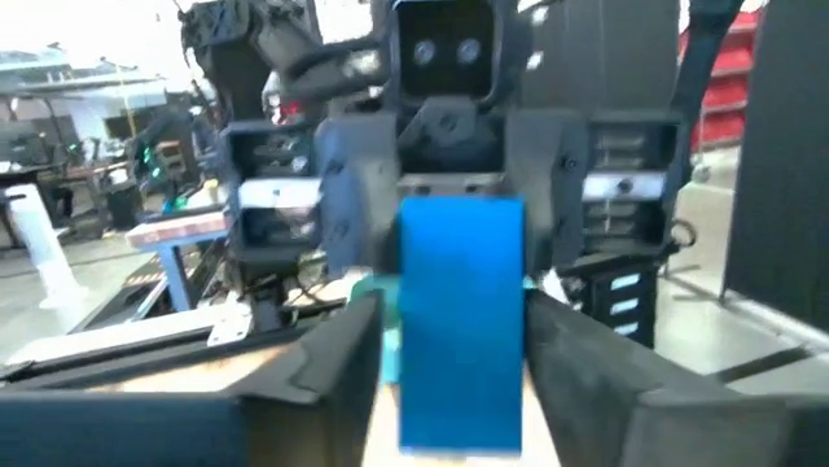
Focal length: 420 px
If I'm the end effector, what's the offset to the smooth blue block at <461, 232> from my fingertips? Give it in centimetres. Roughly is fine.
right: 0 cm, then up: 2 cm, then back: 0 cm
